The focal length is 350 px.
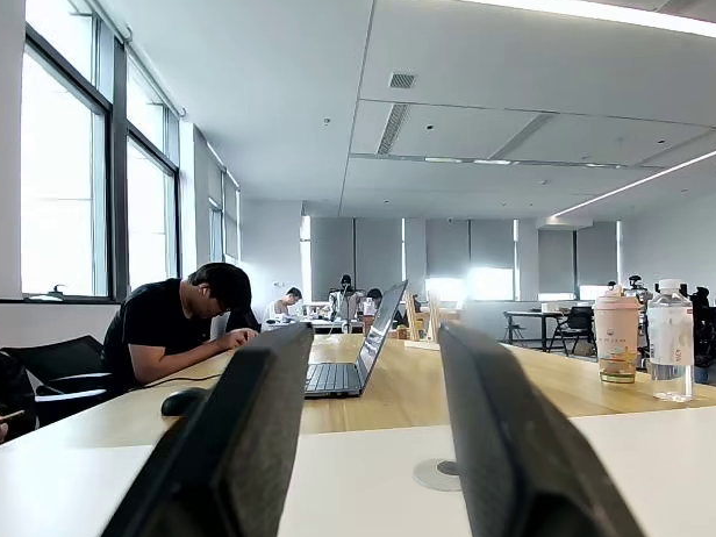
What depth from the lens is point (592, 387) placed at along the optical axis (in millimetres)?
586

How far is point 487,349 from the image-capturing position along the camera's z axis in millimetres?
71

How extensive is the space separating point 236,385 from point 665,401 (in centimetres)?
65.0

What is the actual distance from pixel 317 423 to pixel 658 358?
0.530 meters

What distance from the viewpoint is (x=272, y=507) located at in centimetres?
6.8

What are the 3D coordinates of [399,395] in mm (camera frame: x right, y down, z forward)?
(70, 217, 582)

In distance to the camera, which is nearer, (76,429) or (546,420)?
(546,420)

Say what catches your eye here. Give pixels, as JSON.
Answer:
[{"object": "laptop", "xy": [342, 377]}]

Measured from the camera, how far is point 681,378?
502 millimetres

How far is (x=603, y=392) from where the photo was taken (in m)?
0.549

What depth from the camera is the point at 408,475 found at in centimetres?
28.6

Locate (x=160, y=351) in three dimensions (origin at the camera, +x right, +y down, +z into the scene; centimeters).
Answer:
(-55.9, 23.7, 99.5)

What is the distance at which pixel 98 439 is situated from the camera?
373 mm

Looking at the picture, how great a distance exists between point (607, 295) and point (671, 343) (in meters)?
0.121

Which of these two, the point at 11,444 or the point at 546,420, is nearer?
the point at 546,420

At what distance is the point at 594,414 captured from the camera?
440mm

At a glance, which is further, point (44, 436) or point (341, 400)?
point (341, 400)
